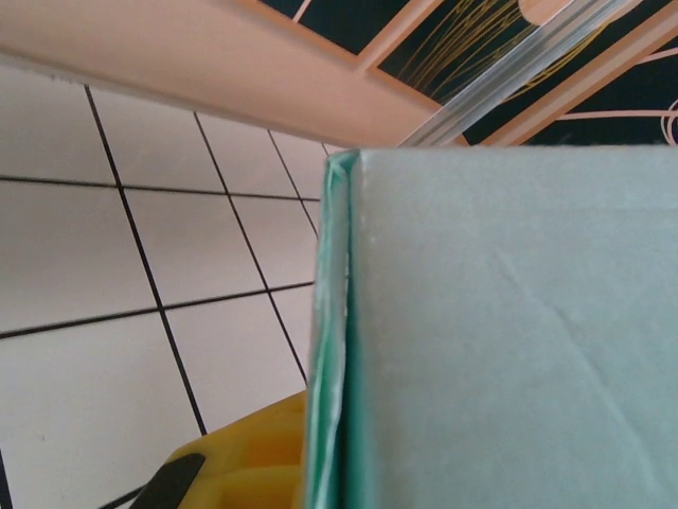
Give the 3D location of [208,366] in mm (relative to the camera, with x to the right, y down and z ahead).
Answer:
(-89, 75, 288)

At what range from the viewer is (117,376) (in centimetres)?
24.4

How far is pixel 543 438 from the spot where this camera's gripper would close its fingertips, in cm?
4.7

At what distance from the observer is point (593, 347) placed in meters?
0.064

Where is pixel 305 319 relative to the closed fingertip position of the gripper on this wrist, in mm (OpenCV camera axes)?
(-30, 23, 286)

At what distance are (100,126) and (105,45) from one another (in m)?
0.077

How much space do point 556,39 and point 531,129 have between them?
129 millimetres

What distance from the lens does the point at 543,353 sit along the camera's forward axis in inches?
2.50

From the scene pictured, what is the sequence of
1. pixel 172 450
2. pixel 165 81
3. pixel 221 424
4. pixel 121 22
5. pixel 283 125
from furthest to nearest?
1. pixel 283 125
2. pixel 165 81
3. pixel 121 22
4. pixel 221 424
5. pixel 172 450

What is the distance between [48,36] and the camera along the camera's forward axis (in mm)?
317

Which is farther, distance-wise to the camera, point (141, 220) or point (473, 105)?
point (473, 105)

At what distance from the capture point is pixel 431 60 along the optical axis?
0.569 meters

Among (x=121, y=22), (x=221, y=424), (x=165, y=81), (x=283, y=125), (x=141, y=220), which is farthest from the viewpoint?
(x=283, y=125)

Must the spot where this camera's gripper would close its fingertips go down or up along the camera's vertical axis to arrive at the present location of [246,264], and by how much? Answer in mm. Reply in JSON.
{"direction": "up", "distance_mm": 28}

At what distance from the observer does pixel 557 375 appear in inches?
2.42

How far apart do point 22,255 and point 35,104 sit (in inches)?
4.86

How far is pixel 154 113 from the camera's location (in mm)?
373

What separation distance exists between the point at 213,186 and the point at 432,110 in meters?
0.451

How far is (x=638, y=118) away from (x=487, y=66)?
0.222m

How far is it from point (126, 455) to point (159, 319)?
0.279ft

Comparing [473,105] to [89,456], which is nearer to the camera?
[89,456]

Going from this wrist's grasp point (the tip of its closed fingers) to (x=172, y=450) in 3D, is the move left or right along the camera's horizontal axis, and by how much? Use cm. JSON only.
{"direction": "left", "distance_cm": 9.8}

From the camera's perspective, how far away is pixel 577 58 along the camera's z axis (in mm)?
613

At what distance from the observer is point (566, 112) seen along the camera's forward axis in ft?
2.058

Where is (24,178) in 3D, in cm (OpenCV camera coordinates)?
(-19.8, -5.0, 26.3)

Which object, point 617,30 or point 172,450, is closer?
point 172,450

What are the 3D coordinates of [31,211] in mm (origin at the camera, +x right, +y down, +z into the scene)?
(-189, -28, 256)
